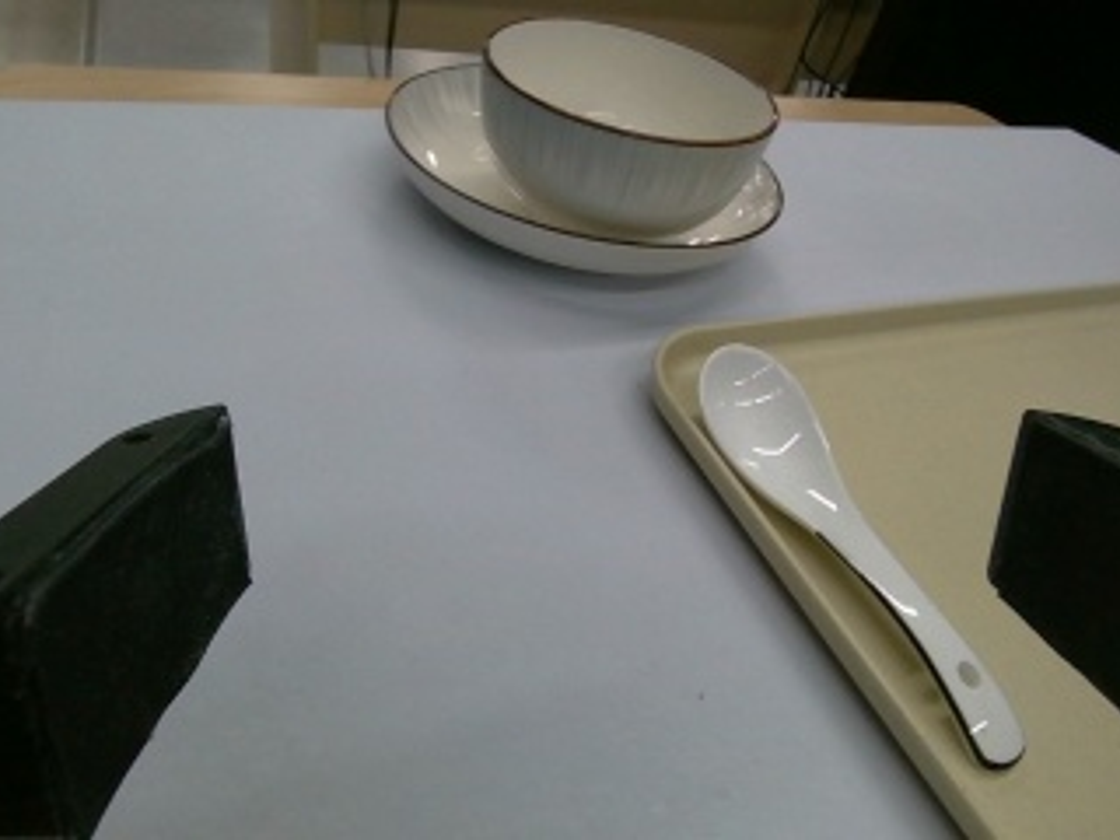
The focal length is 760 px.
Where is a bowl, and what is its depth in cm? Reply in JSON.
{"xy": [614, 131], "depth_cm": 25.1}
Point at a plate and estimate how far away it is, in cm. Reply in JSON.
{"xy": [432, 113], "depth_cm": 35.8}
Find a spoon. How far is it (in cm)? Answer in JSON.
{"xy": [764, 425], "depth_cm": 24.0}
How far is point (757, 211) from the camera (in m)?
0.335
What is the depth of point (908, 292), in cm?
36.7
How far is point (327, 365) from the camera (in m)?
0.248
